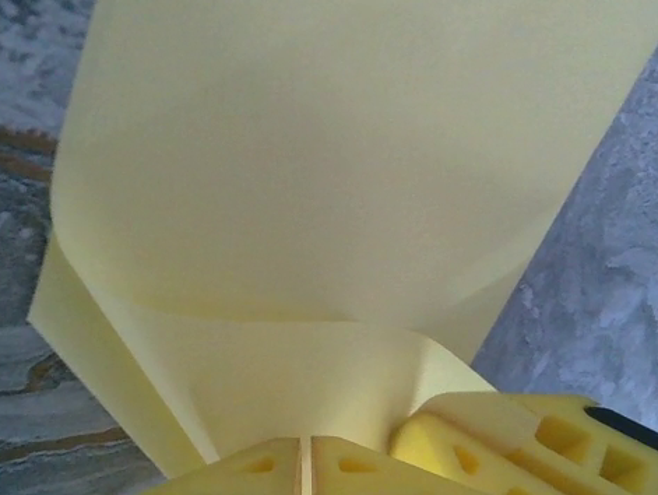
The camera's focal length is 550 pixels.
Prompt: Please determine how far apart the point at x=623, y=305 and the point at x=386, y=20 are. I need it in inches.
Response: approximately 5.4 in

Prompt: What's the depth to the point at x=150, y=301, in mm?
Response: approximately 73 mm

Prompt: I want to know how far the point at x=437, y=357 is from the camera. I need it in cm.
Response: approximately 12.0 cm

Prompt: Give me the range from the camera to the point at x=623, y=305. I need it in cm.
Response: approximately 17.4 cm

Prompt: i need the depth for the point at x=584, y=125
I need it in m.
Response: approximately 0.119 m

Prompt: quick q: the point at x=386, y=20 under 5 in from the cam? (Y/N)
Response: Y

